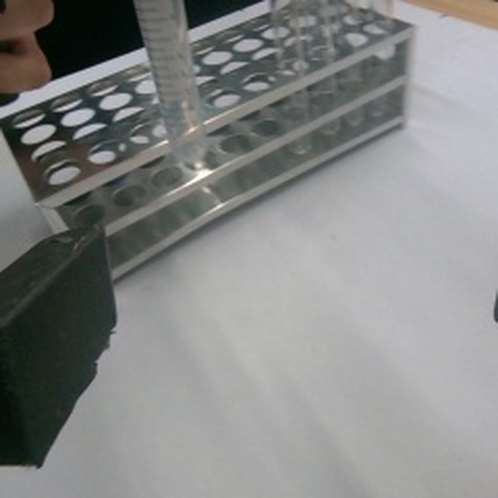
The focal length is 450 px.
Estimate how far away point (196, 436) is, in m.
0.196
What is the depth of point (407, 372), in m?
0.203
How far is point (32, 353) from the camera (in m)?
0.069
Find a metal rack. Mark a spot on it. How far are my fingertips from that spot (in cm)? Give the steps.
Where the fingertips would meet: at (309, 275), depth ≈ 11.2 cm
Metal rack: at (104, 177), depth ≈ 22.1 cm
Ahead = object depth − fingertip depth = 22.1 − 11.2 = 10.9 cm
Right of the fingertips ≈ -9.1 cm
Down from the fingertips ≈ -4.1 cm
Straight-line distance = √(ahead² + right² + down²) = √(10.9² + (-9.1)² + (-4.1)²) = 14.8 cm
